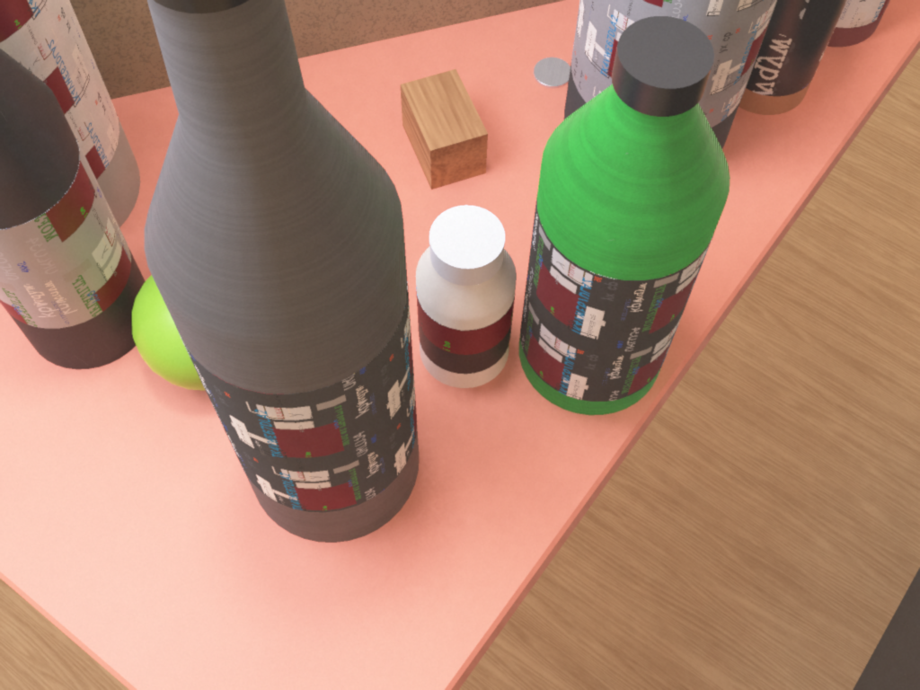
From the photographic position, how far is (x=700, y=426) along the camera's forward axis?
135.1cm

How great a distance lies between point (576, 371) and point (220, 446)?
6.46 inches

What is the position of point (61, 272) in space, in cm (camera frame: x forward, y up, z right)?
(42.8, 2.9, -16.2)

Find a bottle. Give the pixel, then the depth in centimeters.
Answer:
(623, 224), 35.9 centimeters

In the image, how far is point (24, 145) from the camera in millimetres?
373

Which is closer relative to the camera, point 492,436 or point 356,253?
point 356,253

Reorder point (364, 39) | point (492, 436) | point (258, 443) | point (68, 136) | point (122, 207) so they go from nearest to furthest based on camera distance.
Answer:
point (258, 443)
point (68, 136)
point (492, 436)
point (122, 207)
point (364, 39)

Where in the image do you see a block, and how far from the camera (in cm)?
(444, 128), 52.4 cm

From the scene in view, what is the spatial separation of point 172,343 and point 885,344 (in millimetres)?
1185

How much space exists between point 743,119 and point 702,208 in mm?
230

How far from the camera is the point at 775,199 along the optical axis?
545mm

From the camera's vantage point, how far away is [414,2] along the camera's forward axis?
57.6cm

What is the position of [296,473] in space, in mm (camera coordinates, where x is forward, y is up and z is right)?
(384, -47, -59)

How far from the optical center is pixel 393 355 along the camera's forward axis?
0.344m

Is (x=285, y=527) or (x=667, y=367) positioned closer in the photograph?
(x=285, y=527)

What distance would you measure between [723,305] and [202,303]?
11.86 inches

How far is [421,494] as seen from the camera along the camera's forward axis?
1.533ft

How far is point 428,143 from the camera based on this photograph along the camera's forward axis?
519mm

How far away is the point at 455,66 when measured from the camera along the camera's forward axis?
0.585 m
